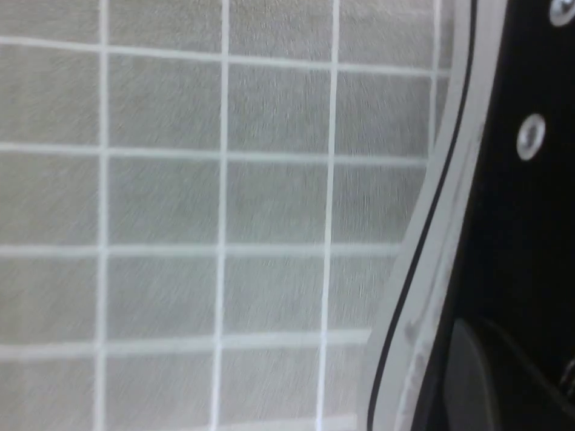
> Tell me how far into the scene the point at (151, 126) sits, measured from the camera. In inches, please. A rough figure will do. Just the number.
9
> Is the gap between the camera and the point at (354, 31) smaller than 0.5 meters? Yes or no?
yes
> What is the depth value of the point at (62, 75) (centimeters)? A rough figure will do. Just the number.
21
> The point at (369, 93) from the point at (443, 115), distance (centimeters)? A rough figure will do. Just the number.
4
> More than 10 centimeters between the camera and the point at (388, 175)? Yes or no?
yes
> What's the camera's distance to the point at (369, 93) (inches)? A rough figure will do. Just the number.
10
